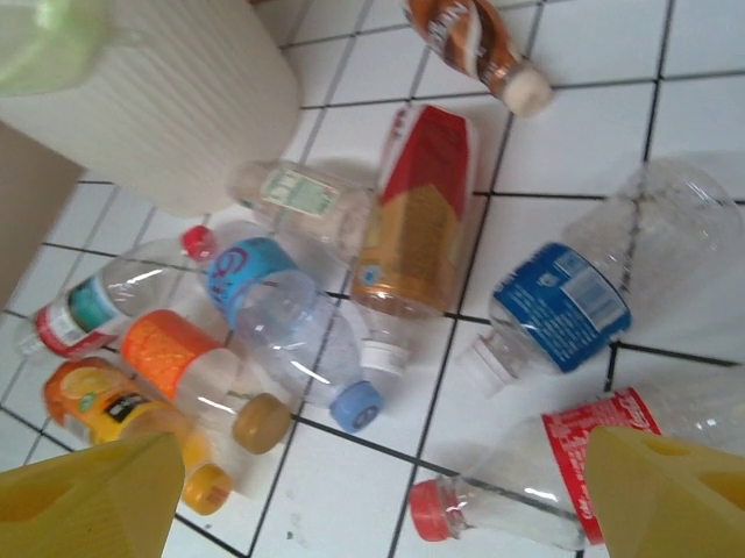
- From the camera's spot, on which side of the blue-capped bottle at (291, 326) should I tell someone to look for the red-and-orange bottle at (413, 221), right or left?
= right
- If the blue-capped bottle at (291, 326) were pulled directly toward the red-and-orange bottle at (413, 221), would it move to the left or right in the image?
= right
- Would a robot be mistaken if it reported that the blue-labelled bottle at (559, 302) appears left of the orange-labelled bottle at (192, 366) in the camera image?
= yes
- If the blue-labelled bottle at (559, 302) and the orange-labelled bottle at (192, 366) were packed into a tray keeping their left-to-right order from the photo, which end would the blue-labelled bottle at (559, 302) go in, right or left?
= right
